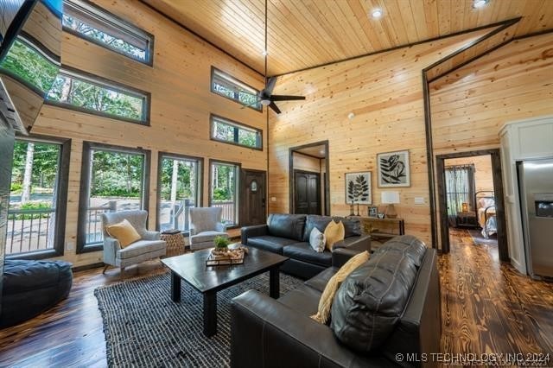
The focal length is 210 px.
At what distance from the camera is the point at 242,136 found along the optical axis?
252 inches

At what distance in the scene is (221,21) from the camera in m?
4.47

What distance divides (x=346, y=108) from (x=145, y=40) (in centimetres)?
481

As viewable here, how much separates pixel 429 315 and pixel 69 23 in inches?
235

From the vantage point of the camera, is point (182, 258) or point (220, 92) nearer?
point (182, 258)

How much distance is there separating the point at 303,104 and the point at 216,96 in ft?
8.12

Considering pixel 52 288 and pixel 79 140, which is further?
pixel 79 140

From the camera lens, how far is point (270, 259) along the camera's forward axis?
2.57 meters

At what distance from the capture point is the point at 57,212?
3.35m

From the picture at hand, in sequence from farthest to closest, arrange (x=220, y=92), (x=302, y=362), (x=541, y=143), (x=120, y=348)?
(x=220, y=92) → (x=541, y=143) → (x=120, y=348) → (x=302, y=362)

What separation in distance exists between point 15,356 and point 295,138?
601 cm

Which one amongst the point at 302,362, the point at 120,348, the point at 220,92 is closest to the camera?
the point at 302,362

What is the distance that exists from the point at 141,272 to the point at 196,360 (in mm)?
2305

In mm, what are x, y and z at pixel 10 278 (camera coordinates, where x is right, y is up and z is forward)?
(-2535, -903, 2006)

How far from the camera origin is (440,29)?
4.03m

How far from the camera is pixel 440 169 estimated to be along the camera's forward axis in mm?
4562

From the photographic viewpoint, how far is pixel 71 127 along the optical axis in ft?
11.4

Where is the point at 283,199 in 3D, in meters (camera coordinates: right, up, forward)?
(0.23, -0.47, 6.50)

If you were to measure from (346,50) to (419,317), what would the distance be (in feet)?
18.6

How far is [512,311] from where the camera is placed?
224 cm

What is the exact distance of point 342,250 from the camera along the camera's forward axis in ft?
7.72

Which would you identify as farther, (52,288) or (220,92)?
(220,92)

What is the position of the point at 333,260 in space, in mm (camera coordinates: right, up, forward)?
(642, -868, 2387)
